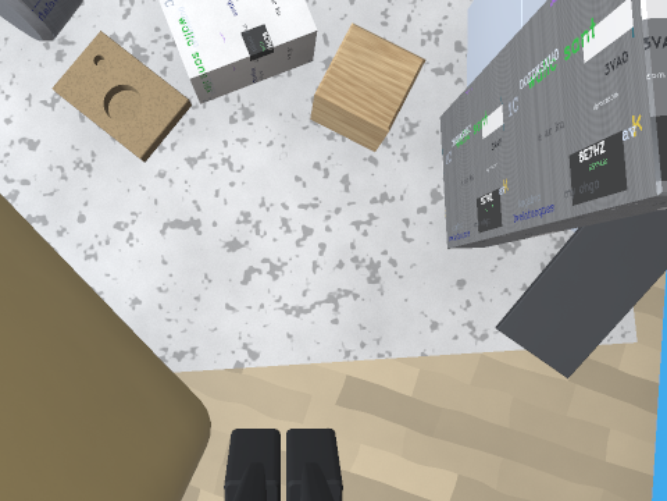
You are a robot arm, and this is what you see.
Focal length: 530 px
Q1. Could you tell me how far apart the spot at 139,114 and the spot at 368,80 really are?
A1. 12.9 centimeters.

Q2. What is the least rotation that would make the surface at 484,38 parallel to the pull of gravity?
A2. 0 degrees.

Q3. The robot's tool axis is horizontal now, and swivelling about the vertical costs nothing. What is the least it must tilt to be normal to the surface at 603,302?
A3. 73 degrees.

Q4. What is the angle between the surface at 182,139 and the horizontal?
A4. 0 degrees.

